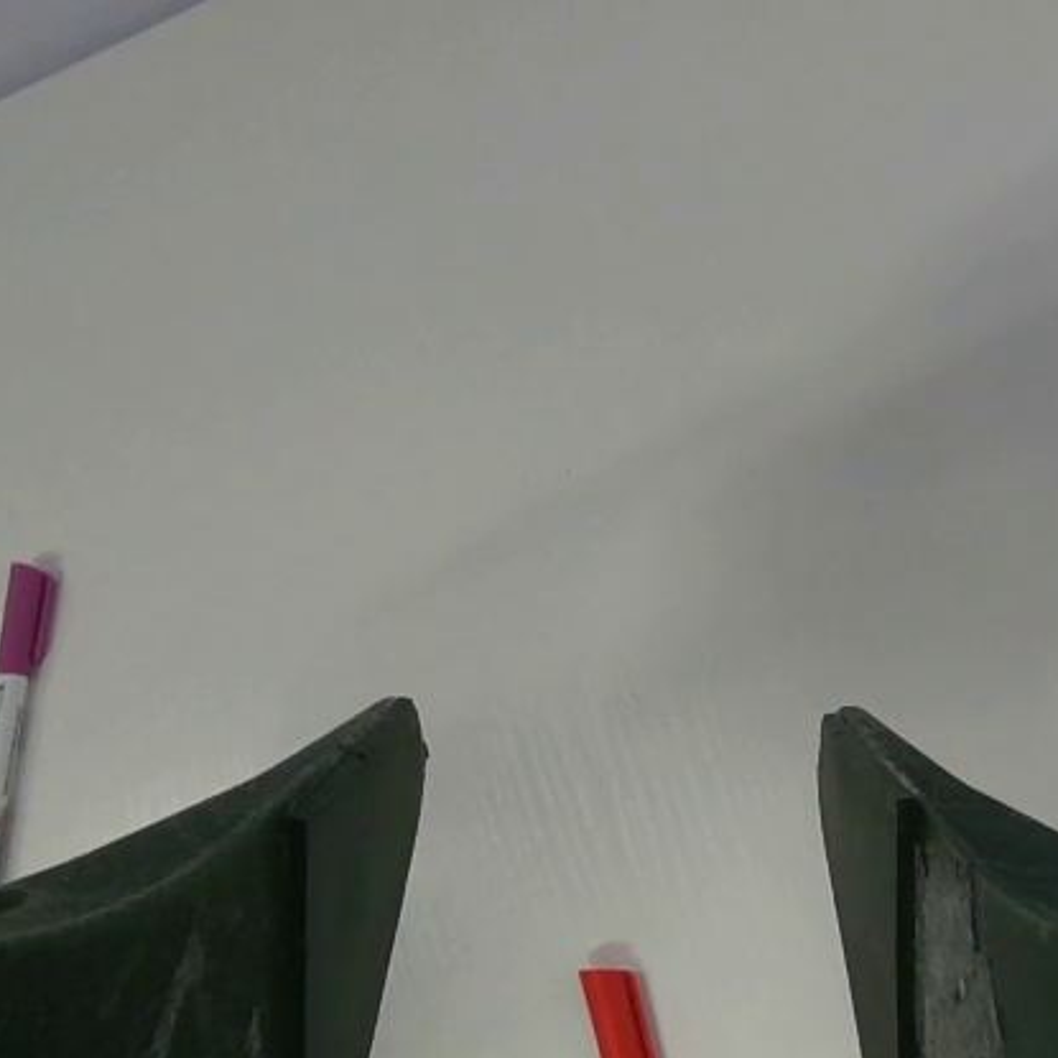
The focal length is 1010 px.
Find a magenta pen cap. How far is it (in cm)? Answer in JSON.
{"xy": [31, 592], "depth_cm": 35.4}
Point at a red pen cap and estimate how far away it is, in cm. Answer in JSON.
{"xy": [615, 995], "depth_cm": 27.3}
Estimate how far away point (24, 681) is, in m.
0.350
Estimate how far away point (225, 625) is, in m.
0.341
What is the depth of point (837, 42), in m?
0.362
